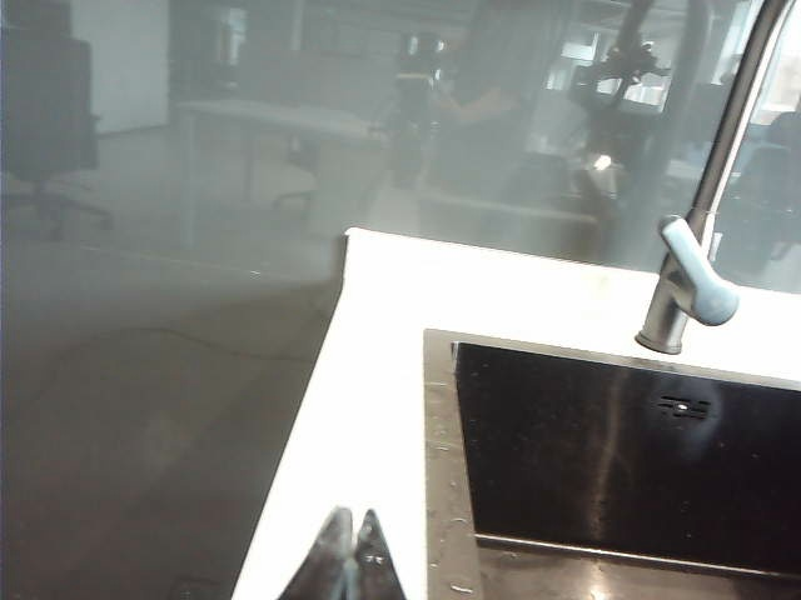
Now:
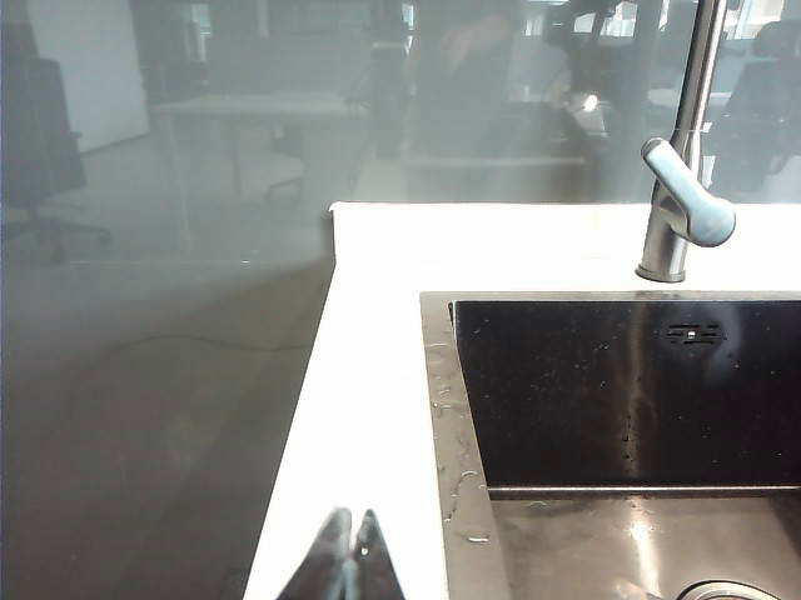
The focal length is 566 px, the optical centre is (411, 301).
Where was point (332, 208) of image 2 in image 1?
[348, 232]
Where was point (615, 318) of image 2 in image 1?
[610, 381]
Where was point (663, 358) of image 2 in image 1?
[652, 427]
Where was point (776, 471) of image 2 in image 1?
[746, 555]
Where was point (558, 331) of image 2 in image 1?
[554, 386]
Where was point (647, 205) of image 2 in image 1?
[655, 276]
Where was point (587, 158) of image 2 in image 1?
[602, 221]
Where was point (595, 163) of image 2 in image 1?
[608, 227]
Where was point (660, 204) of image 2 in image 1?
[667, 276]
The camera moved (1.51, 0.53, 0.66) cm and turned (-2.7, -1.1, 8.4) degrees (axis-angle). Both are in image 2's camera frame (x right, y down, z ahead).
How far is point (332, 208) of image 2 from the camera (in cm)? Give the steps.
Match in image 1: (348, 232)
Lens distortion: small
Without the rotation = (348, 232) rotated by (2.7, 1.1, -8.4) degrees = (347, 214)
Disparity in x = 347 - 332 = 15 px
Pixels from centre = 347 - 411 = -64 px
Depth = (focal length * move right - pixels from centre * move ahead) / disparity = (566 * 1.51 - (-64) * 0.66) / 15 = (854.66 - (-42.24)) / 15 = 896.9 / 15 = 59.8 cm
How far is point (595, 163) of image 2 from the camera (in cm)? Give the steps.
Match in image 1: (608, 227)
Lens distortion: small
Without the rotation = (608, 227) rotated by (2.7, 1.1, -8.4) degrees = (607, 170)
Disparity in x = 607 - 595 = 12 px
Pixels from centre = 607 - 411 = 196 px
Depth = (focal length * move right - pixels from centre * move ahead) / disparity = (566 * 1.51 - 196 * 0.66) / 12 = (854.66 - 129.36) / 12 = 725.3 / 12 = 60.4 cm
